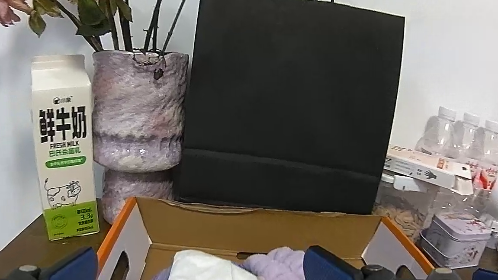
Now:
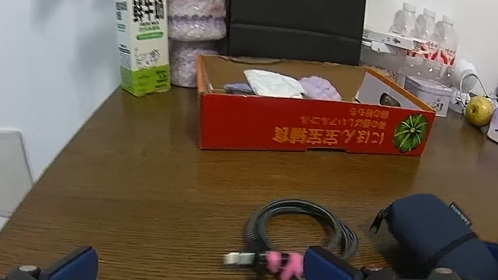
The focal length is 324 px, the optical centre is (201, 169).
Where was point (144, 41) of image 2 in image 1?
[57, 169]
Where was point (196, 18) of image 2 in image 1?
[132, 139]
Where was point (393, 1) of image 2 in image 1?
[428, 102]
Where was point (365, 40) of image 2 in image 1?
[386, 172]
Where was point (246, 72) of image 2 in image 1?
[175, 261]
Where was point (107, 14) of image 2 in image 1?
hidden
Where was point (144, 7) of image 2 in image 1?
[57, 121]
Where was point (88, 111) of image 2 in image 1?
[27, 222]
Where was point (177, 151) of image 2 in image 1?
out of view
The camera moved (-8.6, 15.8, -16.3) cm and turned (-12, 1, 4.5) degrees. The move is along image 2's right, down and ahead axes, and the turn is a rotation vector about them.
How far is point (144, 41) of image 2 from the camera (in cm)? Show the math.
Match in image 1: (57, 169)
Lens distortion: too large to triangulate
Depth ≈ 51.8 cm
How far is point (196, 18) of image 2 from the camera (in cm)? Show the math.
Match in image 1: (132, 139)
Lens distortion: too large to triangulate
Depth ≈ 52.5 cm
